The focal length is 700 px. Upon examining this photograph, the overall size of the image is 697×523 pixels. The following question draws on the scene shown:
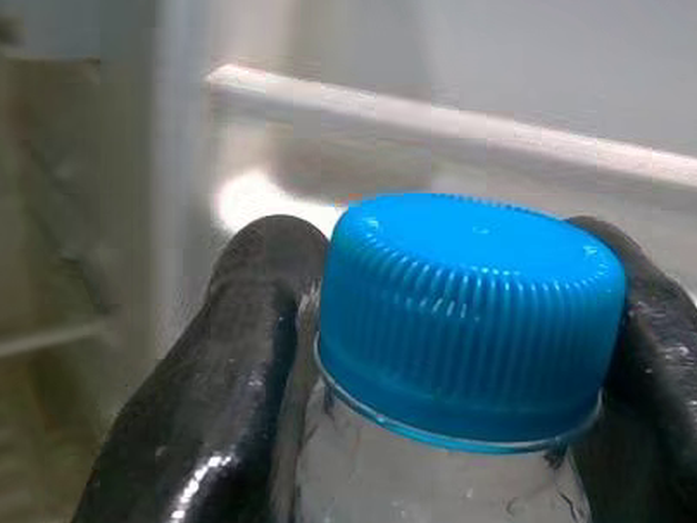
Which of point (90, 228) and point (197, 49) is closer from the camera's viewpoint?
point (197, 49)

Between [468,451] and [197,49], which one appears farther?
[197,49]

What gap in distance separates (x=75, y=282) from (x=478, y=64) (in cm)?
40.1

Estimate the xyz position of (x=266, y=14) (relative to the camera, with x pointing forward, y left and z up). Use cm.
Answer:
(23.1, 2.8, 8.5)

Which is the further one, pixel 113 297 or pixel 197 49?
pixel 113 297

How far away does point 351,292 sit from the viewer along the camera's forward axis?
0.065 metres

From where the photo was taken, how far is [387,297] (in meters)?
0.062

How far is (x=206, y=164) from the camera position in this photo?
0.732 ft

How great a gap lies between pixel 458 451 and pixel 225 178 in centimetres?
17.4

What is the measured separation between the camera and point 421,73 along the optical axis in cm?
24.7

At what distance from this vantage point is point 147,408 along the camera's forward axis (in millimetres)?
62

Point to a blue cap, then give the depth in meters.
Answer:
(473, 308), 0.059 meters

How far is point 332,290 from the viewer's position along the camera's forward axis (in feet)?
0.224

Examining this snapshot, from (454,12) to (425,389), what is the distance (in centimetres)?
20.1

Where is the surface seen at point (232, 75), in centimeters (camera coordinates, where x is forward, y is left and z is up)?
(21.3, 3.7, 5.9)

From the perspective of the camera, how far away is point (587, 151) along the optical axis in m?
0.172

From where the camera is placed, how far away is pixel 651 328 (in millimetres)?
68
